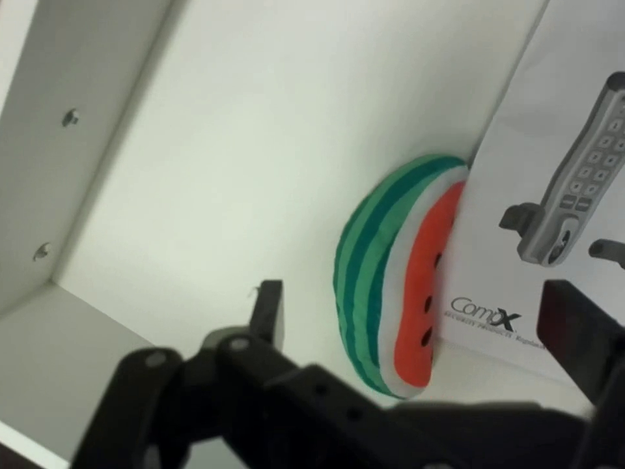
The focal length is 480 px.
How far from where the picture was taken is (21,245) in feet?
0.80

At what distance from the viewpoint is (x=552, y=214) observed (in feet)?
0.75

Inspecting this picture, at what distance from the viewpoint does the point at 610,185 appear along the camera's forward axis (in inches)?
8.70

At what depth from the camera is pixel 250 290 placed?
28.6 centimetres

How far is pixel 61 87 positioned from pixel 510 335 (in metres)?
0.25

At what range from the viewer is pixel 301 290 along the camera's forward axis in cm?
27.9

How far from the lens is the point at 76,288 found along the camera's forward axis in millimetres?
309

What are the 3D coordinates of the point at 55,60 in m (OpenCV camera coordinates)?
(-0.094, -0.064, 0.177)

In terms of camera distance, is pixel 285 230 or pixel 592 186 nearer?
pixel 592 186

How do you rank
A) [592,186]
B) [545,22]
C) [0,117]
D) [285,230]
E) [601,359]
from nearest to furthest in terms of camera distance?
[601,359] → [0,117] → [545,22] → [592,186] → [285,230]

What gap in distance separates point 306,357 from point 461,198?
13.8 centimetres

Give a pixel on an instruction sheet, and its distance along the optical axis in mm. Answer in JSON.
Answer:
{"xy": [590, 195], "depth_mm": 224}

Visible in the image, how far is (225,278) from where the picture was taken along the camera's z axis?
0.938ft

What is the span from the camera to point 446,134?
22.8 centimetres

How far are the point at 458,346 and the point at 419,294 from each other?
84mm

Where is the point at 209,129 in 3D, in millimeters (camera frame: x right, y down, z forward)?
(-54, -55, 250)

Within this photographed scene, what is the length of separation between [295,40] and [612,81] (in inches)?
5.52

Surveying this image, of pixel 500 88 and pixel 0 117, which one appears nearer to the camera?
pixel 0 117
